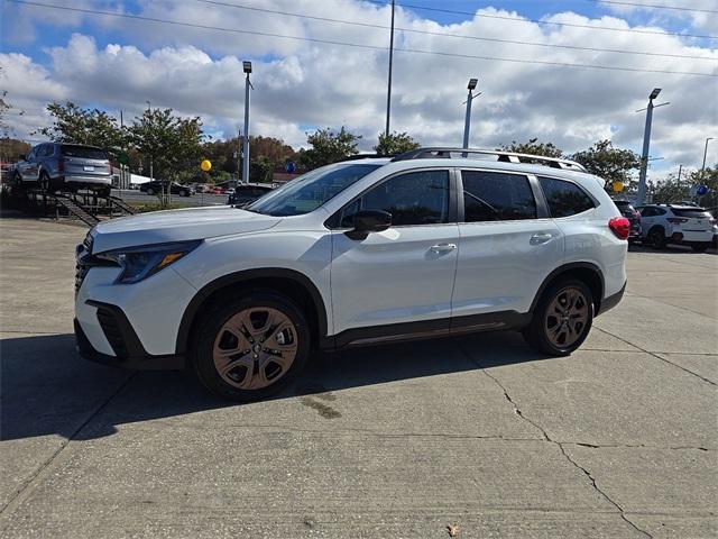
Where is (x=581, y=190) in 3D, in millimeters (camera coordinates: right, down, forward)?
(2221, -789, 5336)

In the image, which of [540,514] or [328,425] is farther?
[328,425]

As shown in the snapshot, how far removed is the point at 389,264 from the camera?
4102mm

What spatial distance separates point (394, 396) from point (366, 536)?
165 centimetres

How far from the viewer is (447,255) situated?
435 cm

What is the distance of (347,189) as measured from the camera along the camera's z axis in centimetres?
414

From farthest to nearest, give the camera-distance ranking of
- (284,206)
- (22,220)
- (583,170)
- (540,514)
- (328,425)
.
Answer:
(22,220)
(583,170)
(284,206)
(328,425)
(540,514)

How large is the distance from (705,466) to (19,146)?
77420mm

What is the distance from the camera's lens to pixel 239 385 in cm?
381

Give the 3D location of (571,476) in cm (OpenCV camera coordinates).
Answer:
(123, 120, 311)

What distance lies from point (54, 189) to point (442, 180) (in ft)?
54.5

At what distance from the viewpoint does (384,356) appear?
5.08 meters

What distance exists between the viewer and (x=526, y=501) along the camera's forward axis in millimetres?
2828

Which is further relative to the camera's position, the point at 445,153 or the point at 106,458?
the point at 445,153

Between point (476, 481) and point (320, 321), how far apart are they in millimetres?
1580

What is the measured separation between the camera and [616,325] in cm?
681

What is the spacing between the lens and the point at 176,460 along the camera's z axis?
3.05 metres

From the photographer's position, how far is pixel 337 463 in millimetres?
3117

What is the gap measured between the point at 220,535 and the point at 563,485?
73.7 inches

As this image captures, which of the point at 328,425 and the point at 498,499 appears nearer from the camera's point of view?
the point at 498,499

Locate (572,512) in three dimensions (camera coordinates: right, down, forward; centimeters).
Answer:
(110, 125, 276)

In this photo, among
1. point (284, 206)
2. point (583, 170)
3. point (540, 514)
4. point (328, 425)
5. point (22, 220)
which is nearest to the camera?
point (540, 514)

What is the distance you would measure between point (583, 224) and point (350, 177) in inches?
95.6
